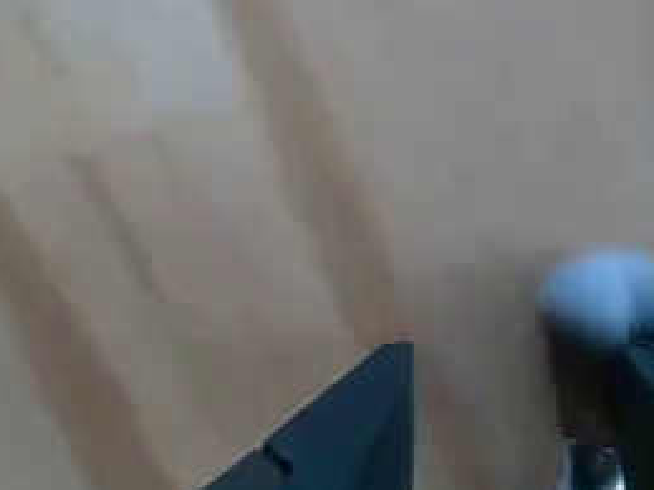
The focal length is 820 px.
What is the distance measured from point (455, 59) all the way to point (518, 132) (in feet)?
0.041

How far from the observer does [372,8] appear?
10.3cm

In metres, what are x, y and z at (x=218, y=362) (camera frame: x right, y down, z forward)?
(-0.014, 0.016, 0.114)

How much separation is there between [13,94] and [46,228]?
0.017 m

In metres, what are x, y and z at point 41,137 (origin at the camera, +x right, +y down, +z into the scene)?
(-0.036, -0.014, 0.111)

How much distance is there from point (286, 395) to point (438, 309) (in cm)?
2.4

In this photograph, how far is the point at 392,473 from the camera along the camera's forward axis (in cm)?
8.3

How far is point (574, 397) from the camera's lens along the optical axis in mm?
110

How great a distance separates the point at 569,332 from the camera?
0.108 meters

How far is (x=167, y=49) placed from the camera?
0.350 ft

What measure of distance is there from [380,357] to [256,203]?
2.7 centimetres

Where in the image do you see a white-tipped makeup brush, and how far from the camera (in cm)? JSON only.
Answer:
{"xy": [630, 311], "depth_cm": 10.5}

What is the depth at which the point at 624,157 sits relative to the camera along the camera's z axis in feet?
0.339

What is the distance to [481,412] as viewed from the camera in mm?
112

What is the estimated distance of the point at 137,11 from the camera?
106 mm
